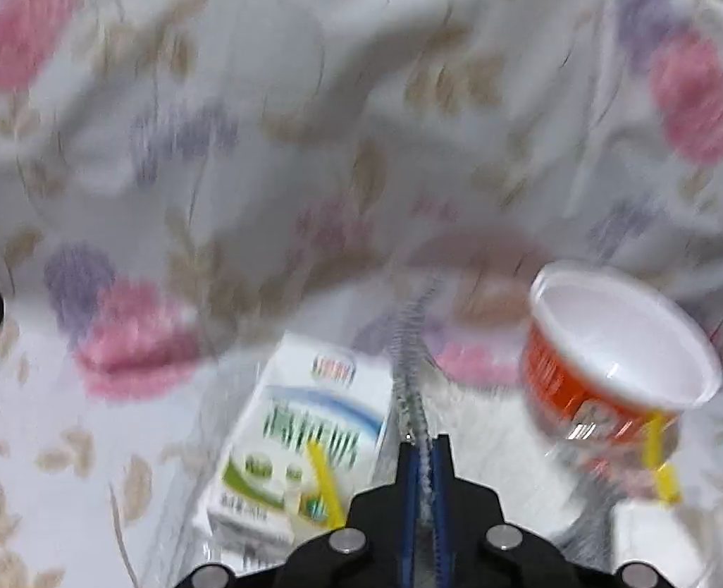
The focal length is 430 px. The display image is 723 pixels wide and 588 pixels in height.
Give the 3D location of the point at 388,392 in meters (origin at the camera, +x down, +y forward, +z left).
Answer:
(0.049, 0.215, -0.013)

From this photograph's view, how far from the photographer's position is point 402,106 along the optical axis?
0.230 metres

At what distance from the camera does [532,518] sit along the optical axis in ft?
0.472

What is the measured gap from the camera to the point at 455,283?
30.5 centimetres

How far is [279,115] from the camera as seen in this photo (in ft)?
0.728

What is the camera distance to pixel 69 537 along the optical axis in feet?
0.567

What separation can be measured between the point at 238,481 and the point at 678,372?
11.00 inches

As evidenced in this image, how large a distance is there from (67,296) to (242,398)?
0.166 meters

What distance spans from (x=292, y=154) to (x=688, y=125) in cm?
27.9

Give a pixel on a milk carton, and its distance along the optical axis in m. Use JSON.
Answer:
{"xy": [298, 447], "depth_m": 0.185}

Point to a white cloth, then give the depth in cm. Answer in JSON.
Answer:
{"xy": [497, 453], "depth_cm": 15.6}

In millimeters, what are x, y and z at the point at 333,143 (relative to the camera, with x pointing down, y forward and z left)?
(-85, 236, 17)

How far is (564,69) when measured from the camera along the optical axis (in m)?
0.225

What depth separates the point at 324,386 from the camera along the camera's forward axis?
0.209 meters

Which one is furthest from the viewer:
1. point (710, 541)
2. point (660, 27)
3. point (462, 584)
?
point (660, 27)

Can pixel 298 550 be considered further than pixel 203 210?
No

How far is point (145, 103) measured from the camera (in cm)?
21.6

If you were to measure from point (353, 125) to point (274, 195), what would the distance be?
60mm

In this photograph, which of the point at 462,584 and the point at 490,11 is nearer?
the point at 462,584
